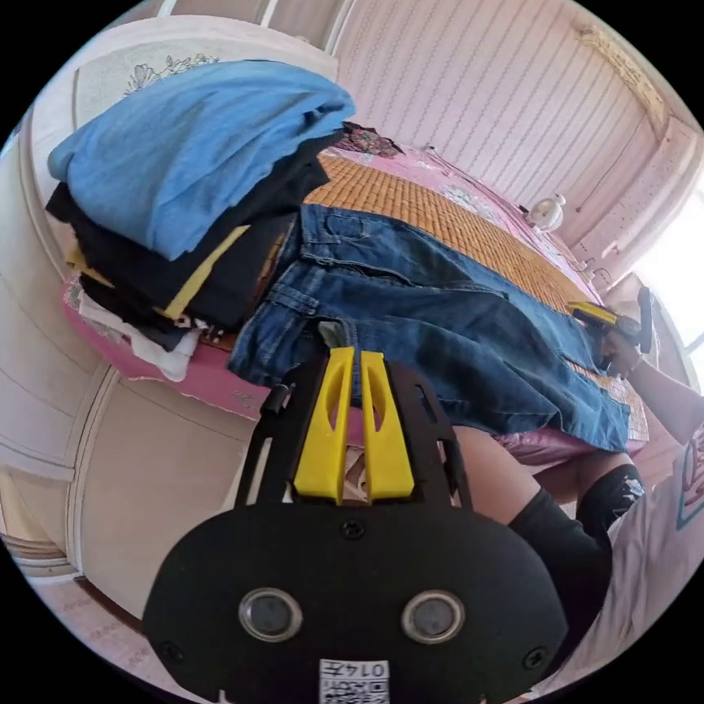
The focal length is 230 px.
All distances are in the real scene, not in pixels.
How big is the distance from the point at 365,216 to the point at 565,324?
26.82 inches

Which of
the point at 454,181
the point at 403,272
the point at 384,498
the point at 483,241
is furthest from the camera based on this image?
the point at 454,181

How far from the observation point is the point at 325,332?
266mm

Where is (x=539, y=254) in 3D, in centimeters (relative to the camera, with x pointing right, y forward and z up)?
(87.4, 79.3, 45.7)

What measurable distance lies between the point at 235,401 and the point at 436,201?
0.848 m

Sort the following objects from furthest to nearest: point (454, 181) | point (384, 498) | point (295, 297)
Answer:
point (454, 181), point (295, 297), point (384, 498)

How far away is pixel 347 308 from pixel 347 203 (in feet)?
1.153

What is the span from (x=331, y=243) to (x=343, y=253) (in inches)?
1.26

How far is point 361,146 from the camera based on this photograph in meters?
0.802

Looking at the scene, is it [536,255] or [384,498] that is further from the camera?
[536,255]

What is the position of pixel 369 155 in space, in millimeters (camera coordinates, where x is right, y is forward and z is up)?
(71, 797, 874)

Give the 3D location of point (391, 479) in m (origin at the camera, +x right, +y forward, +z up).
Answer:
(0.012, 0.063, -0.039)

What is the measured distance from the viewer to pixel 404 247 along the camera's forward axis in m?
0.408

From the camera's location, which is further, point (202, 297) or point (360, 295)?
point (360, 295)

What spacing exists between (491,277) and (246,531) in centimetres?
61.9

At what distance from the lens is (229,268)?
0.233 meters

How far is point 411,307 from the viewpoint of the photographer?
30.8 centimetres

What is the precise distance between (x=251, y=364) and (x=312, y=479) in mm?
219

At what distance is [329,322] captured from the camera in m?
0.270

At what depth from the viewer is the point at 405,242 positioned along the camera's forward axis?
416mm

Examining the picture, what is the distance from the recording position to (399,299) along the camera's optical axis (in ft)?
1.010

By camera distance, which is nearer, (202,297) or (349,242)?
(202,297)

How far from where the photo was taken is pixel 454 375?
0.862ft
